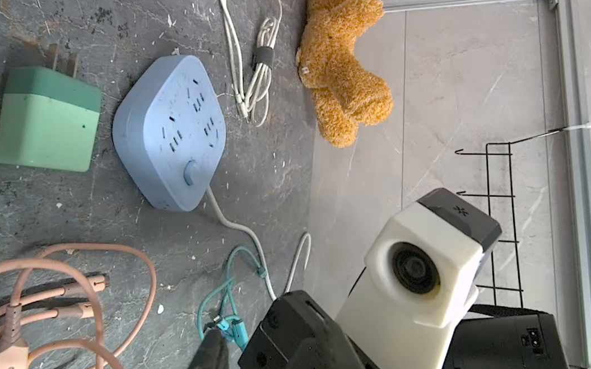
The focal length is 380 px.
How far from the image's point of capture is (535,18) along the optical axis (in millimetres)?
741

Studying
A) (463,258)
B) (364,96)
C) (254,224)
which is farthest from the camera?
(364,96)

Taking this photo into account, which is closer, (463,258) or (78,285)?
(463,258)

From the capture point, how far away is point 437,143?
76.8 centimetres

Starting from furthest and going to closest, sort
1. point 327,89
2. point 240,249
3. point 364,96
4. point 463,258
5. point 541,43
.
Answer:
point 541,43
point 327,89
point 364,96
point 240,249
point 463,258

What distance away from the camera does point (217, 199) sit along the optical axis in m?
0.398

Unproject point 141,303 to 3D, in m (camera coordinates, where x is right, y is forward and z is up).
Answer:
(-0.119, 0.294, -0.084)

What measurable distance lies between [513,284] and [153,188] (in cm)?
66.2

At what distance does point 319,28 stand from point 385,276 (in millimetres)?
532

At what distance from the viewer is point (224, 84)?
39.7 centimetres

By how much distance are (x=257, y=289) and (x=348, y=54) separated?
0.365 metres

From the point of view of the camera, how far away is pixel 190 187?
0.959 feet

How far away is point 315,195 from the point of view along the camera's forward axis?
0.825 meters

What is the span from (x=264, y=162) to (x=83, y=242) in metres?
0.313

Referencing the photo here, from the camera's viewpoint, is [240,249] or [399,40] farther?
[399,40]

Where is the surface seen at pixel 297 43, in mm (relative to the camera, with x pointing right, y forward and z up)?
(2, 638, 233)

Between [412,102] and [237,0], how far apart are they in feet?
1.611

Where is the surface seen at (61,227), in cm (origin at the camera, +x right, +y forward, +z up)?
(-13.8, 21.8, -2.3)

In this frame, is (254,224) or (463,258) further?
(254,224)

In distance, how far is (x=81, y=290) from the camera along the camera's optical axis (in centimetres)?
23.0

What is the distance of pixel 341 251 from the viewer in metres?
0.795

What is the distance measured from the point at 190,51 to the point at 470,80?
630 millimetres

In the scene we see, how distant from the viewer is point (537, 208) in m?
0.702
